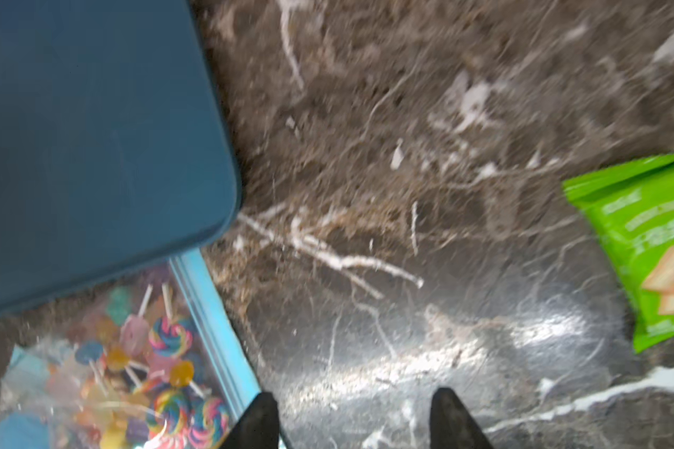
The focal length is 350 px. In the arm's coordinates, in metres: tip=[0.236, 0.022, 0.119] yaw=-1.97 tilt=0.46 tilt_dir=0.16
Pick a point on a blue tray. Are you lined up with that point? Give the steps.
Blue tray: at (45, 167)
Going straight down, the gripper lands at: (404, 287)
Error right in the picture ≈ -0.258 m
Error up in the picture ≈ 0.065 m
Picture right, in the arm's axes = (cos(yaw), sin(yaw)) = (cos(-1.97), sin(-1.97)) = (-0.389, -0.921)
Picture up, in the arm's axes = (-sin(yaw), cos(yaw)) = (0.921, -0.389)
Move = error right * picture right + error up * picture up = -0.258 * (-0.389, -0.921) + 0.065 * (0.921, -0.389) = (0.160, 0.212) m
New position = tip + move = (0.236, 0.022) + (0.160, 0.212) = (0.396, 0.234) m
Distance to move = sqrt(0.160^2 + 0.212^2) = 0.266 m
Lined up (within 0.02 m)? 0.266 >= 0.02, so no
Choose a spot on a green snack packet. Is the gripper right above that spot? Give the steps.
Green snack packet: at (645, 202)
Going straight down, the gripper lands at: (404, 287)
Error right in the picture ≈ 0.106 m
Error up in the picture ≈ 0.049 m
Picture right, in the arm's axes = (cos(yaw), sin(yaw)) = (cos(-1.97), sin(-1.97)) = (-0.389, -0.921)
Picture up, in the arm's axes = (-sin(yaw), cos(yaw)) = (0.921, -0.389)
Move = error right * picture right + error up * picture up = 0.106 * (-0.389, -0.921) + 0.049 * (0.921, -0.389) = (0.004, -0.117) m
New position = tip + move = (0.236, 0.022) + (0.004, -0.117) = (0.240, -0.095) m
Distance to move = sqrt(0.004^2 + (-0.117)^2) = 0.117 m
Lined up (within 0.02 m)? 0.117 >= 0.02, so no
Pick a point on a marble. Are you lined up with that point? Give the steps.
Marble: at (455, 48)
Going straight down, the gripper lands at: (404, 287)
Error right in the picture ≈ 0.024 m
Error up in the picture ≈ 0.122 m
Picture right, in the arm's axes = (cos(yaw), sin(yaw)) = (cos(-1.97), sin(-1.97)) = (-0.389, -0.921)
Picture up, in the arm's axes = (-sin(yaw), cos(yaw)) = (0.921, -0.389)
Move = error right * picture right + error up * picture up = 0.024 * (-0.389, -0.921) + 0.122 * (0.921, -0.389) = (0.103, -0.070) m
New position = tip + move = (0.236, 0.022) + (0.103, -0.070) = (0.339, -0.048) m
Distance to move = sqrt(0.103^2 + (-0.070)^2) = 0.125 m
Lined up (within 0.02 m)? 0.125 >= 0.02, so no
